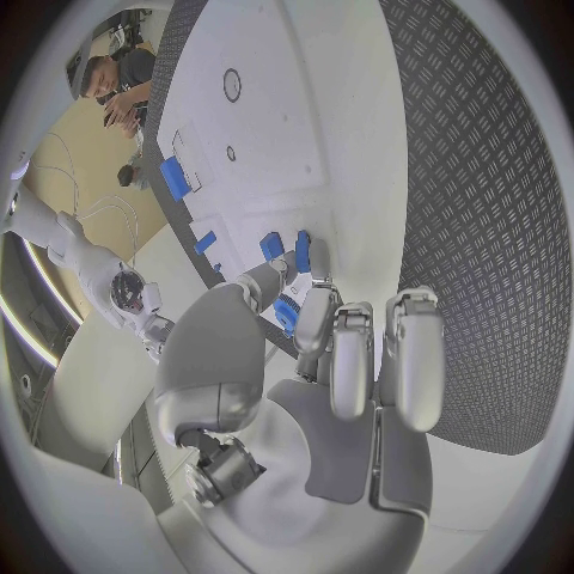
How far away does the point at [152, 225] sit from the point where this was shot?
roughly 1079mm
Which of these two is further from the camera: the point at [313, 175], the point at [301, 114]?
the point at [313, 175]
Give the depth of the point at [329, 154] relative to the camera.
roughly 88mm
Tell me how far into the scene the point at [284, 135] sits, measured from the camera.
roughly 89mm
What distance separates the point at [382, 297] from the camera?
roughly 124mm
